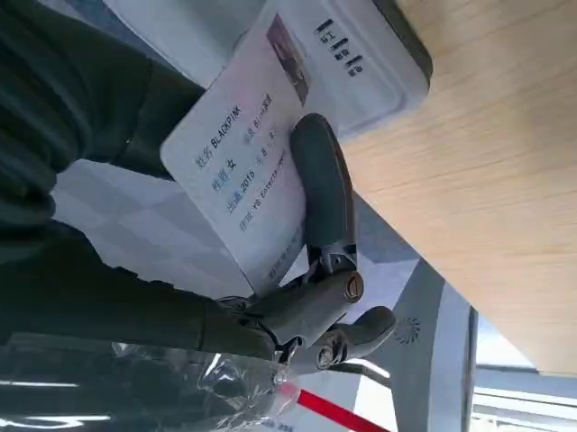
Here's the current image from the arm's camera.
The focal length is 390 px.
Question: Distance from camera: which is greater, the spot at pixel (426,315) or the spot at pixel (390,110)?
Answer: spot at pixel (426,315)

Question: Which one is more distant from the lens: the sensor located at (354,53) or the spot at pixel (533,204)?
Answer: spot at pixel (533,204)

Question: am i right that the spot at pixel (346,103) is further from camera than the spot at pixel (362,229)
Answer: no

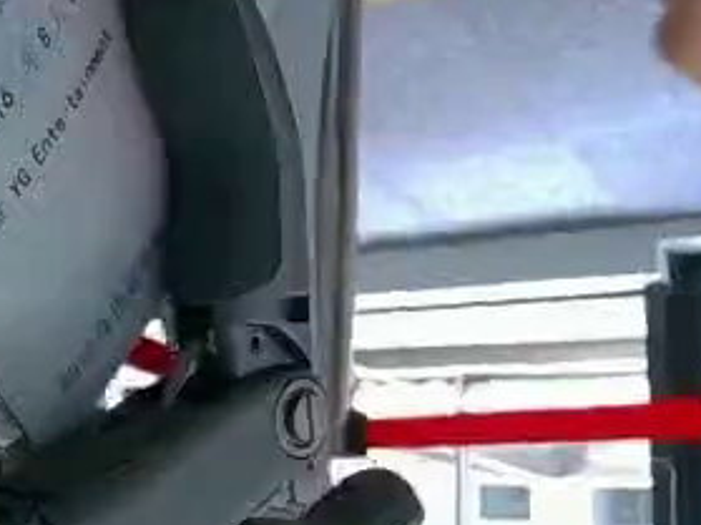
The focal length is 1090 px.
Question: Distance from camera: which is greater, the spot at pixel (430,134) or the spot at pixel (606,267)?
Answer: spot at pixel (606,267)

Question: Which one is more distant from the lens: the spot at pixel (448,106) or the spot at pixel (692,322)?
Answer: spot at pixel (692,322)

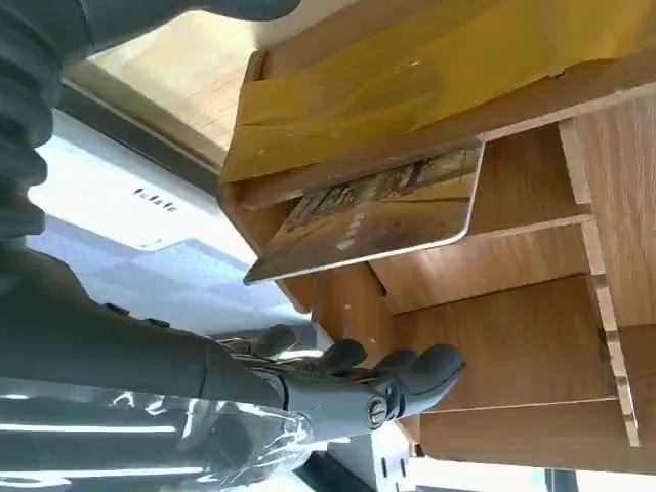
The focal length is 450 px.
Question: Distance from camera: which is greater, the spot at pixel (133,95) or the card located at (370,213)?
Answer: spot at pixel (133,95)

Question: Which one is more distant from the lens: the spot at pixel (165,199) or the spot at pixel (273,261)?
Answer: spot at pixel (165,199)

